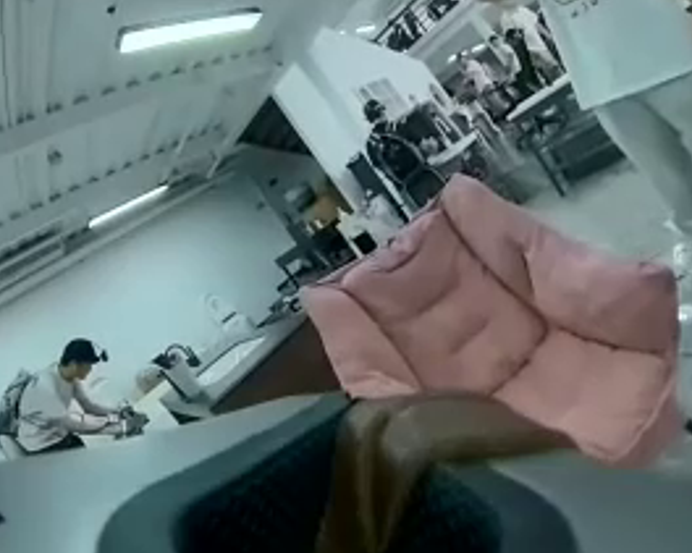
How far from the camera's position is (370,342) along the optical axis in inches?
39.67

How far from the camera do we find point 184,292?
14.938ft

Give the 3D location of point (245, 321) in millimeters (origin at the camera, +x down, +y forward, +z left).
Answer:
(571, 4904, 1252)

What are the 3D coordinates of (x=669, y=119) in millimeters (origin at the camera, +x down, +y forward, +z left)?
(-388, 825, -874)

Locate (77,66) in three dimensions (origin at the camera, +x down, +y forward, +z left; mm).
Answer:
(-1383, 2181, 1886)

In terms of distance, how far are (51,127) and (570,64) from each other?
3.269 m

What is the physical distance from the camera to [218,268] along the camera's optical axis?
4795mm

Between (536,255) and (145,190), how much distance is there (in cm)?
456.1

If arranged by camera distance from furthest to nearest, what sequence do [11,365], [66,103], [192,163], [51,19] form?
[192,163], [11,365], [66,103], [51,19]

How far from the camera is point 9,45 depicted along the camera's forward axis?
159.0 centimetres

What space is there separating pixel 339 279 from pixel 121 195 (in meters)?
4.060

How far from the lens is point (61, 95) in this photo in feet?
7.698

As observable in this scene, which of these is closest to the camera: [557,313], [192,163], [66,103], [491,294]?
[557,313]

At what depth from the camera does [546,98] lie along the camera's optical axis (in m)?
2.583

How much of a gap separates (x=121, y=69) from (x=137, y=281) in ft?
8.100

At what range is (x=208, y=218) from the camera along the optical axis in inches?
188.52

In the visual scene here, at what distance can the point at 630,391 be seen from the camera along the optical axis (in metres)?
0.609

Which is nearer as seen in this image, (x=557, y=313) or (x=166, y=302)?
(x=557, y=313)

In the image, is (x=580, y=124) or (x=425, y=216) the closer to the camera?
(x=425, y=216)

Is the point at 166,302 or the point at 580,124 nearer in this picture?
the point at 580,124

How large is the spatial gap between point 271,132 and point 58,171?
252.8cm

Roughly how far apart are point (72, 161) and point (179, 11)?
6.363 feet

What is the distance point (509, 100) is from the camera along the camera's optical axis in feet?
11.399
